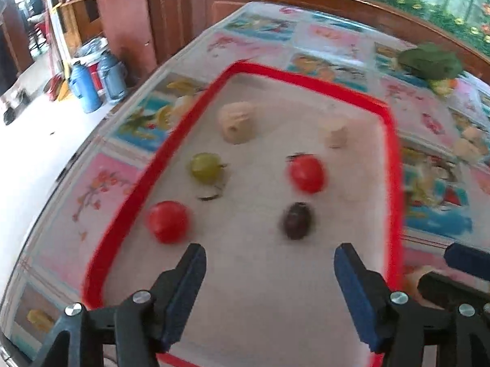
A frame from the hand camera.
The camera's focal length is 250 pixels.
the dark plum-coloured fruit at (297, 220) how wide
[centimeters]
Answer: 2.3 centimeters
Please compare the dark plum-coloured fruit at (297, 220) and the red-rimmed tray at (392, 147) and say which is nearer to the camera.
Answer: the dark plum-coloured fruit
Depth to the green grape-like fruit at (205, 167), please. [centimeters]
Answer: 19.2 centimeters
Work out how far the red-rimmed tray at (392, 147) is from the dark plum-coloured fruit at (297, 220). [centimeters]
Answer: 13.1 centimeters
